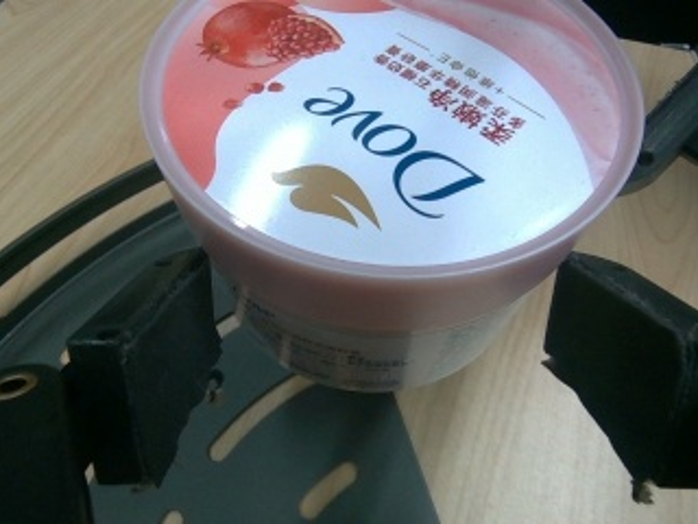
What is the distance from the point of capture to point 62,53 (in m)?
0.32

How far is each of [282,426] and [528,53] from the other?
0.15 meters

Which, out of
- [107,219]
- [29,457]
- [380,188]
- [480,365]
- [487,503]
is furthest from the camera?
[107,219]

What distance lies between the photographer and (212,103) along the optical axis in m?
0.08

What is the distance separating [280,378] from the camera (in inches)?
7.72

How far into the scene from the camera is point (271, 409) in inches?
7.47

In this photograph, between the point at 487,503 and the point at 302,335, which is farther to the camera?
the point at 487,503

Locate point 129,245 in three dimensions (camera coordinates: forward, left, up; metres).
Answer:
(0.229, 0.108, 0.008)

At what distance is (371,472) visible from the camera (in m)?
0.18

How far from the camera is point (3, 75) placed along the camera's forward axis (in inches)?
12.14

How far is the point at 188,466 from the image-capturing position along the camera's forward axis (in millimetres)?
178

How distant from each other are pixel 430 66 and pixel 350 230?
3.7 cm

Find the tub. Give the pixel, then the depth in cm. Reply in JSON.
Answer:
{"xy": [389, 184], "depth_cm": 7.2}

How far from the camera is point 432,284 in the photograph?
67 mm

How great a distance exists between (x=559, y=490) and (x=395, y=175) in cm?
15.7

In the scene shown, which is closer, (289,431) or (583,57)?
(583,57)

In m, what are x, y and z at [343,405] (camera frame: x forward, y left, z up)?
(0.190, 0.002, -0.057)

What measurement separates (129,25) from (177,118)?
0.33 m
